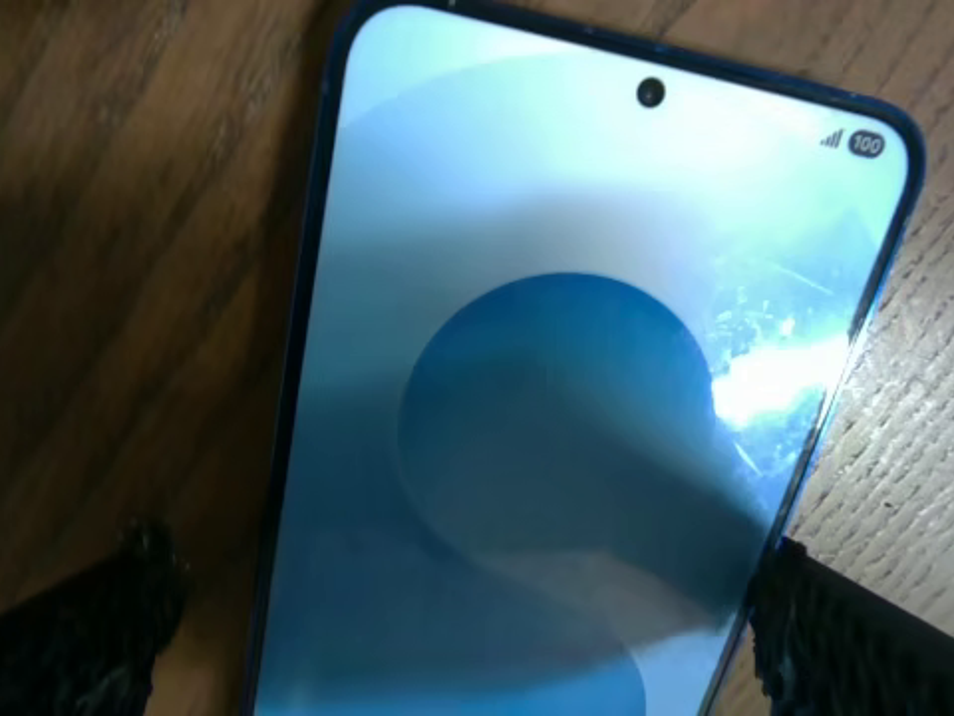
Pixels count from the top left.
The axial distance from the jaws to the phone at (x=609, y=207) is 0.016 m.
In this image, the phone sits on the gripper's right.
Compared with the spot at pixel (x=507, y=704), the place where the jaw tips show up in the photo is higher.
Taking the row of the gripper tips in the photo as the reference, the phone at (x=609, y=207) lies above it.
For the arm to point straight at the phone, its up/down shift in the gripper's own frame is 0.052 m up.
